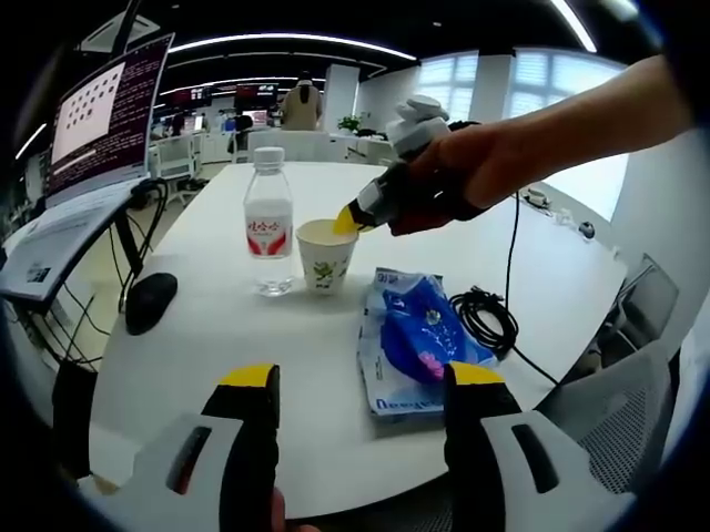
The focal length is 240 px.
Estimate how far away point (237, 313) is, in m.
0.244
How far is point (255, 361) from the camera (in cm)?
19.8
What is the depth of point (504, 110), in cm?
207.7
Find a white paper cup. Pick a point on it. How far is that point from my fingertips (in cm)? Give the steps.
Where the fingertips would meet: pixel (357, 354), depth ≈ 12.4 cm
White paper cup: pixel (326, 252), depth ≈ 25.8 cm
Forward = object depth - fingertip depth = 25.8 - 12.4 = 13.4 cm
Right of the fingertips ≈ -3.6 cm
Down from the fingertips ≈ -6.4 cm
Distance = √(forward² + right² + down²) = √(13.4² + (-3.6)² + (-6.4)²) = 15.3 cm
